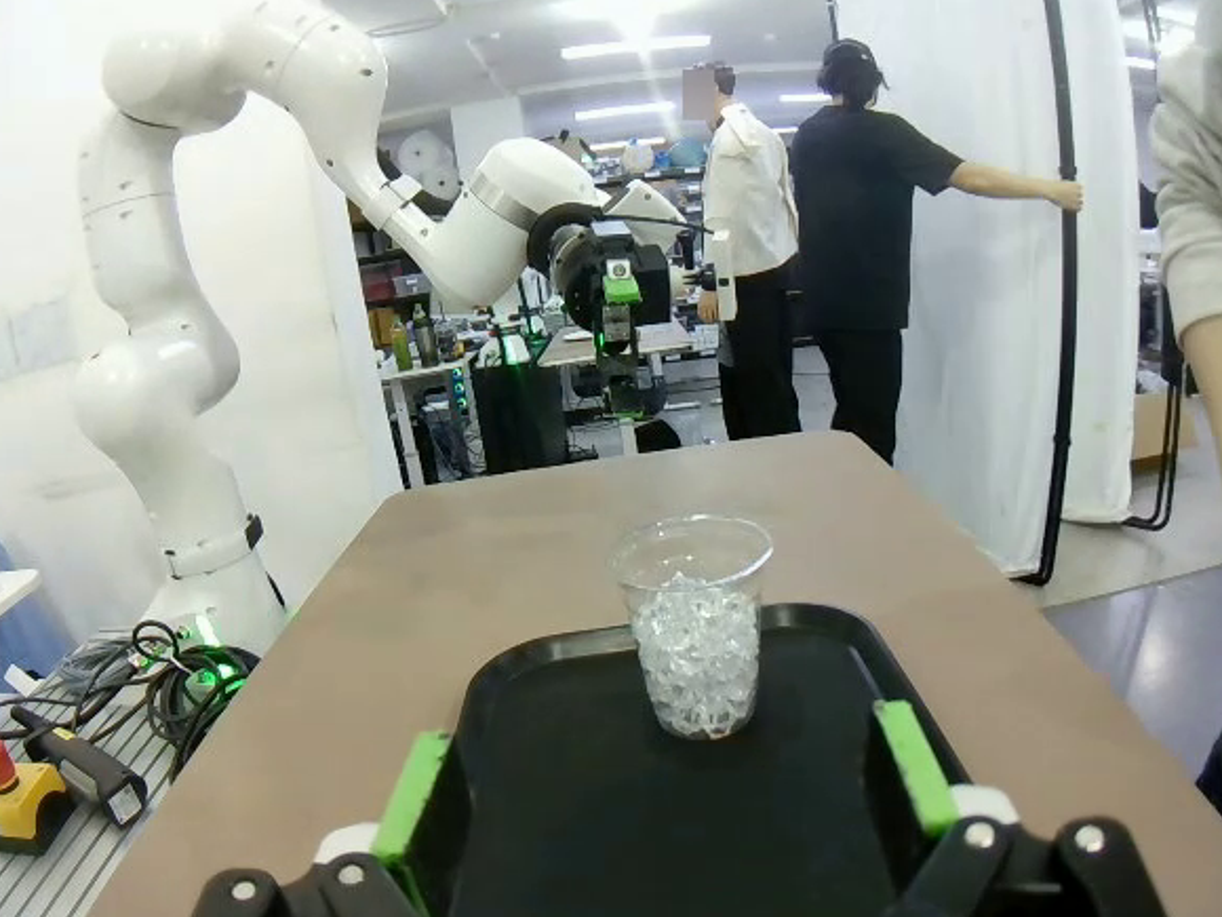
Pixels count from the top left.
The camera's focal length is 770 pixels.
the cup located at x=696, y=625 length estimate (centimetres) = 12.2
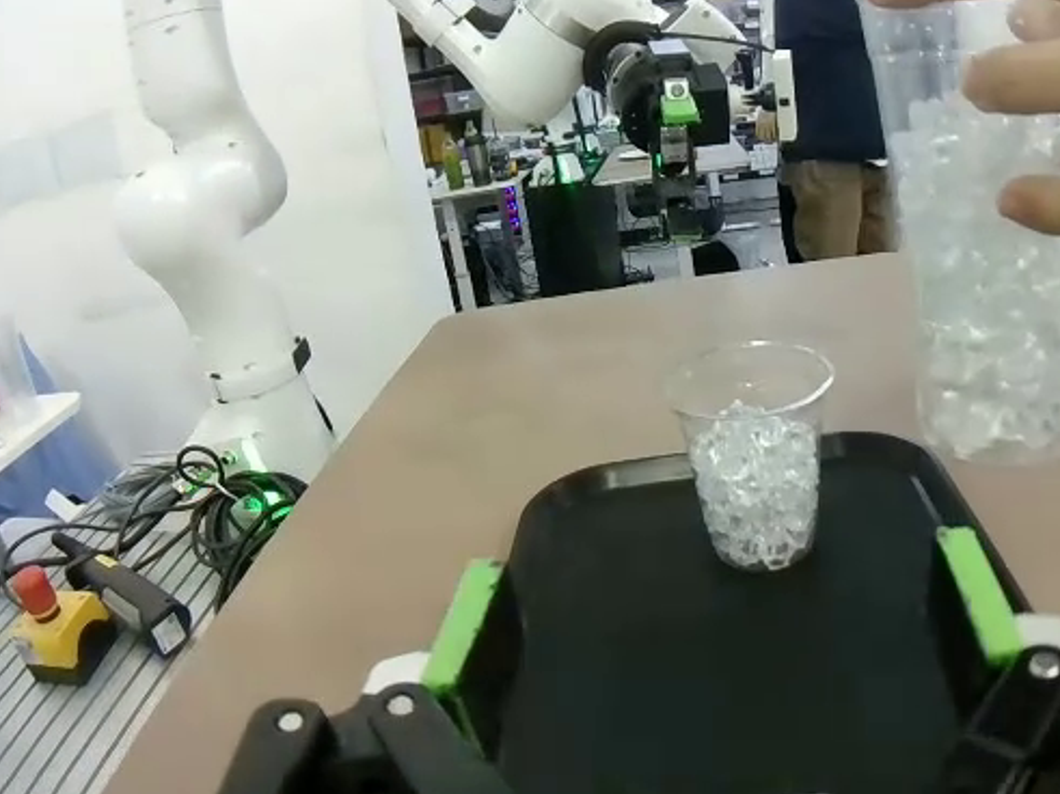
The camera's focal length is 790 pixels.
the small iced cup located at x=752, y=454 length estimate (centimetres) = 12.2
